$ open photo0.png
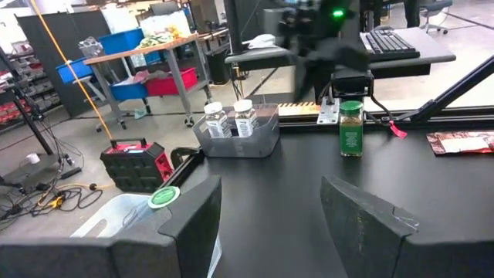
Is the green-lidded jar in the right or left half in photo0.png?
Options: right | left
right

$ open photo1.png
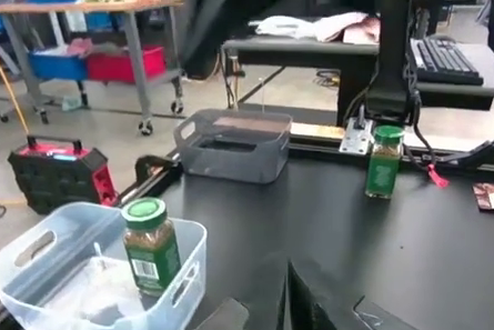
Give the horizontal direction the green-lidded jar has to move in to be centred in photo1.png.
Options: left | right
right

